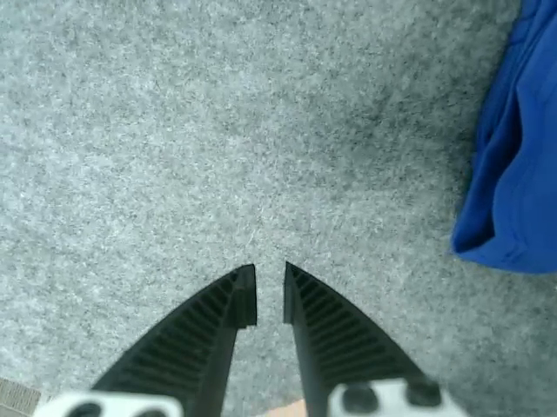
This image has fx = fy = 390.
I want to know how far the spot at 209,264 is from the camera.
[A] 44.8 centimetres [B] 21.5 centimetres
B
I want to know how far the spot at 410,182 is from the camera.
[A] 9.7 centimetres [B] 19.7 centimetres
B
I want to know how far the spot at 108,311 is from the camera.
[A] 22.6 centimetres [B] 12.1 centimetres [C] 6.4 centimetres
A
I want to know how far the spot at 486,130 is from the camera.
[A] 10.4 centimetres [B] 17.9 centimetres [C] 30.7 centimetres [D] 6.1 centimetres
B
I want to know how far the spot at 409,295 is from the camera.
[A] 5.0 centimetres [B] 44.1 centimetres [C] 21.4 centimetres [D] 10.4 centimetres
C
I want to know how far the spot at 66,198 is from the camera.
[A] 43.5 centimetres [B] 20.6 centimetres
B
